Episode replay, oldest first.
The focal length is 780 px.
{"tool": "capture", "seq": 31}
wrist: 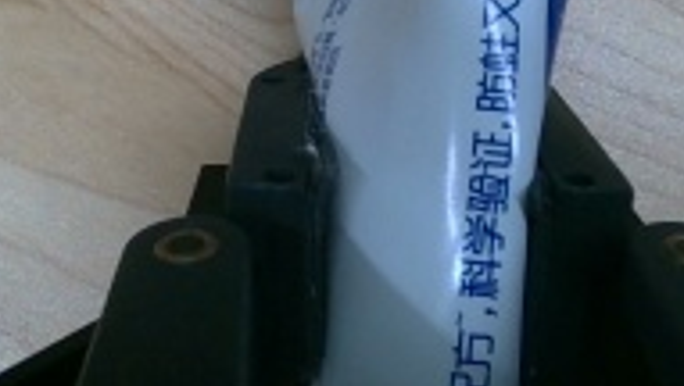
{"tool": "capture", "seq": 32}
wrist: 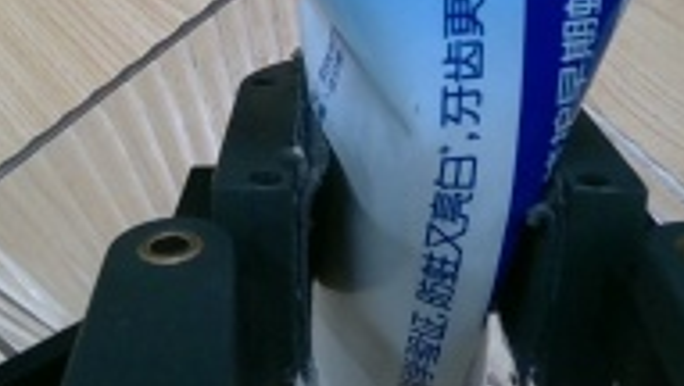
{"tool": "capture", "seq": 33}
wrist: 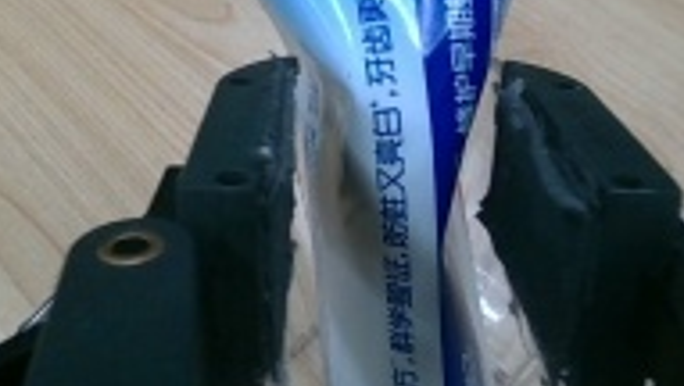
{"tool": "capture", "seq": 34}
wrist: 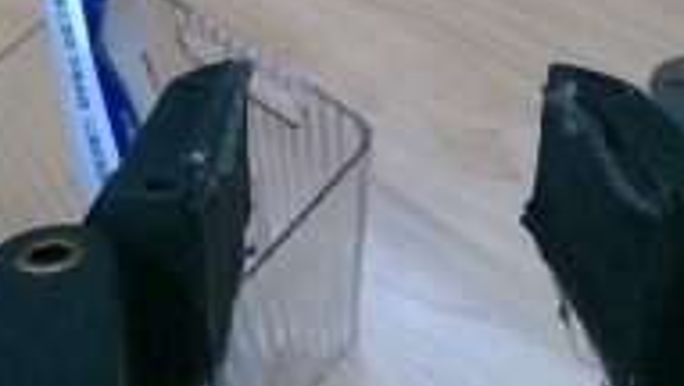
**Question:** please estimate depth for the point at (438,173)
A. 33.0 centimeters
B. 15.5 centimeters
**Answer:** A. 33.0 centimeters

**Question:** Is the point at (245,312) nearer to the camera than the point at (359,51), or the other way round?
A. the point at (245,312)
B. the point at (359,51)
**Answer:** A. the point at (245,312)

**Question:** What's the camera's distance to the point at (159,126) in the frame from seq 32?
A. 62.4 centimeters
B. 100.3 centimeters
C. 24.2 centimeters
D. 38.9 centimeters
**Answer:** C. 24.2 centimeters

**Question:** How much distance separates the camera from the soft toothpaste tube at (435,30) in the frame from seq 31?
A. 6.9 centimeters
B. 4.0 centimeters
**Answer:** A. 6.9 centimeters

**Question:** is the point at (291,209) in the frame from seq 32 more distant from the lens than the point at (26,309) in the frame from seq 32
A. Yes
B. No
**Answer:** B. No

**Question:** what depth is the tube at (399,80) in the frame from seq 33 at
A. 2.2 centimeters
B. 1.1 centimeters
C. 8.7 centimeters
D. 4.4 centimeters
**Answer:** C. 8.7 centimeters

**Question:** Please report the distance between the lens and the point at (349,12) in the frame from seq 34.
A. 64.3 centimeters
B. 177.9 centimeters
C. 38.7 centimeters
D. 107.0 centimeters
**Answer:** C. 38.7 centimeters

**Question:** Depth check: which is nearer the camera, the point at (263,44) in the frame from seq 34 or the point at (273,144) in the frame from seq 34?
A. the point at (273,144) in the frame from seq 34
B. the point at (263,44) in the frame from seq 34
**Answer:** A. the point at (273,144) in the frame from seq 34

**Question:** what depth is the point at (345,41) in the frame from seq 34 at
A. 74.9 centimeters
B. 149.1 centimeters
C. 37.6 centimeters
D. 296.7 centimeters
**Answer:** C. 37.6 centimeters

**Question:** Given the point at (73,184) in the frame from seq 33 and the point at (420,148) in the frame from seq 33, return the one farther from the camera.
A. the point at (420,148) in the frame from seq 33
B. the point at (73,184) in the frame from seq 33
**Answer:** B. the point at (73,184) in the frame from seq 33

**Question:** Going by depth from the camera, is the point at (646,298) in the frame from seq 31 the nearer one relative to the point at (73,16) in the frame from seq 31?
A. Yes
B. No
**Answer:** A. Yes

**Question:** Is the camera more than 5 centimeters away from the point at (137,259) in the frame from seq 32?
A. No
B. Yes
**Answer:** B. Yes

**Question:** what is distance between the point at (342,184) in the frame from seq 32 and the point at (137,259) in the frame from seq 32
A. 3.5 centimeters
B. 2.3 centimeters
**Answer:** B. 2.3 centimeters

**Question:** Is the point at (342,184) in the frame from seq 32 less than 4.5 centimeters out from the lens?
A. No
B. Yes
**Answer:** A. No

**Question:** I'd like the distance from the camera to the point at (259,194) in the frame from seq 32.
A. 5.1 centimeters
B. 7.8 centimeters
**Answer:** B. 7.8 centimeters

